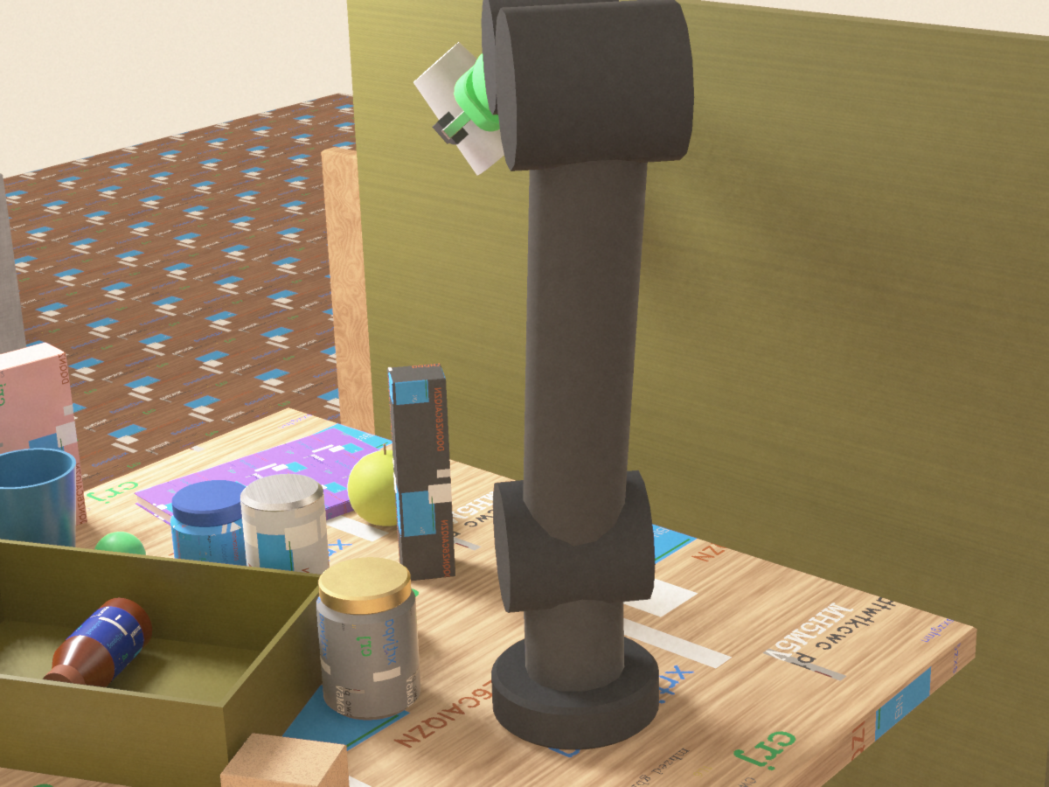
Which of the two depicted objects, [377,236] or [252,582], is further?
[377,236]

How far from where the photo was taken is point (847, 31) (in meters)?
1.54

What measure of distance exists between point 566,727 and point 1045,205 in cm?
57.0

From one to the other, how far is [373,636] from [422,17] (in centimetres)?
75.5

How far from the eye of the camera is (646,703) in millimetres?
1338

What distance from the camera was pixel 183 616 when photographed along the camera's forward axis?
1.48 m

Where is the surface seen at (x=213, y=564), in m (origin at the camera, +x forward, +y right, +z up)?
(1.454, -0.244, -0.134)

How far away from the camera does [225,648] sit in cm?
147.5

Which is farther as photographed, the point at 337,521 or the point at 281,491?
the point at 337,521

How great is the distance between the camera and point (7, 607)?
5.006 ft

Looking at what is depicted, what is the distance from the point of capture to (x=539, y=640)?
1330 millimetres

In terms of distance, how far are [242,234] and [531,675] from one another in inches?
182.43

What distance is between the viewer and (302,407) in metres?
4.45

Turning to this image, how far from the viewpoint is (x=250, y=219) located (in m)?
6.01

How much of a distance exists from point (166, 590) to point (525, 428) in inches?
15.22

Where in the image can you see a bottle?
(102,644)

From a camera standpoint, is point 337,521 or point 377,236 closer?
point 337,521

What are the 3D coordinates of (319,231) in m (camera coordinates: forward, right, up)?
(5.853, -0.649, 0.513)

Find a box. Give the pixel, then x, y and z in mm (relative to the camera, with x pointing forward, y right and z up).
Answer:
[422,470], at (1545, -85, -65)
